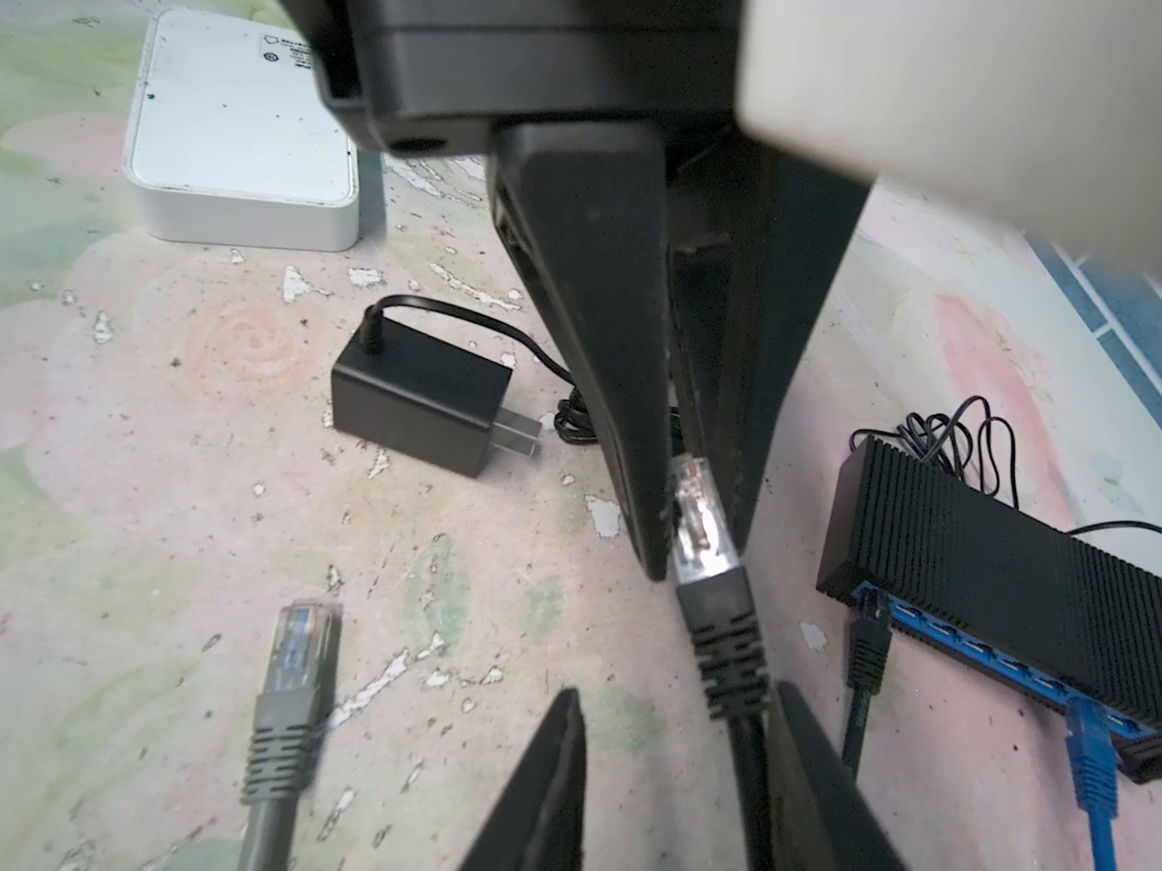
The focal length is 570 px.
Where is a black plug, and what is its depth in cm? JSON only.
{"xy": [417, 394], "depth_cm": 17.8}
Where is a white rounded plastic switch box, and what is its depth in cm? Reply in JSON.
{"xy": [241, 157], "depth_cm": 21.0}
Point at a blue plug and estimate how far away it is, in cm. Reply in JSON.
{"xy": [1091, 752], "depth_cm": 20.9}
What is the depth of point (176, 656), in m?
0.149
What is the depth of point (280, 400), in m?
0.193
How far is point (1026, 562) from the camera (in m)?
0.244
